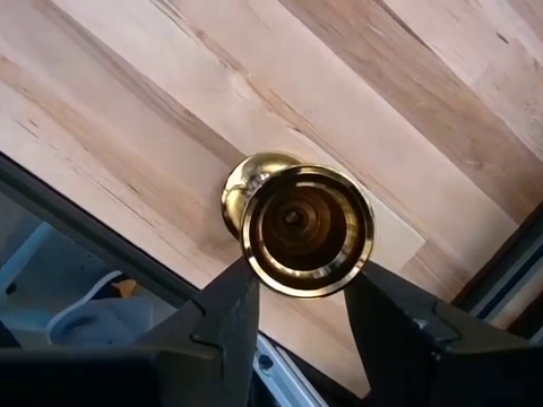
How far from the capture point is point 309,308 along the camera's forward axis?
273 millimetres

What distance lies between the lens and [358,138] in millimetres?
249

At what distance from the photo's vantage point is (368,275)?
0.088 meters

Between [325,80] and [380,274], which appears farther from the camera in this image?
[325,80]

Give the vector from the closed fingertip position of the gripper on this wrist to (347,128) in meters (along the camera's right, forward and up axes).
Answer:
(0.040, 0.138, 0.069)

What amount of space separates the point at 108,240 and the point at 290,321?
0.143m

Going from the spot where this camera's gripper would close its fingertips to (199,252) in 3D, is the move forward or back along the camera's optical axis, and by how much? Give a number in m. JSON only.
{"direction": "forward", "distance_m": 0.148}

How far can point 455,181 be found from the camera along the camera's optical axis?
26.1 cm

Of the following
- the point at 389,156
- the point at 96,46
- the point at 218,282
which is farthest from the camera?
the point at 389,156

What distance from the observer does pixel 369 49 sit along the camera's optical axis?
0.237 meters

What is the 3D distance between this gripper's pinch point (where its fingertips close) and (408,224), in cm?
18.0

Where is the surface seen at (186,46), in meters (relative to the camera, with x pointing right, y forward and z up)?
(-0.053, 0.228, 0.098)

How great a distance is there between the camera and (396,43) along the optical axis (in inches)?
9.36

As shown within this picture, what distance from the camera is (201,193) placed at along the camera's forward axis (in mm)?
249

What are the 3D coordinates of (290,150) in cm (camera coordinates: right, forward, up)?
(1.3, 24.7, 3.5)

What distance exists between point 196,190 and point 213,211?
0.061 feet

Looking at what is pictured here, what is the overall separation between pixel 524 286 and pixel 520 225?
0.151ft

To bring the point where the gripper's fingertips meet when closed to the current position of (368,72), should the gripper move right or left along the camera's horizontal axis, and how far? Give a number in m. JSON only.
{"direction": "right", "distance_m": 0.052}

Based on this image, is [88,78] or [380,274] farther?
[88,78]

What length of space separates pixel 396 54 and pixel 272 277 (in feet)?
0.677

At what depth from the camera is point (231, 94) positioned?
9.31 inches

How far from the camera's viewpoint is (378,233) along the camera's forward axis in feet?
0.868

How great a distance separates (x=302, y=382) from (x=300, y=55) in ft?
0.726

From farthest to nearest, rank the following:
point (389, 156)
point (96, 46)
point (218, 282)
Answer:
1. point (389, 156)
2. point (96, 46)
3. point (218, 282)

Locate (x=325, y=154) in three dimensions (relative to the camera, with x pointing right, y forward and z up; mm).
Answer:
(37, 250, 33)

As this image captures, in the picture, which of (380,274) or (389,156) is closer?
(380,274)

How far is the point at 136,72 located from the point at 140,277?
13.7 centimetres
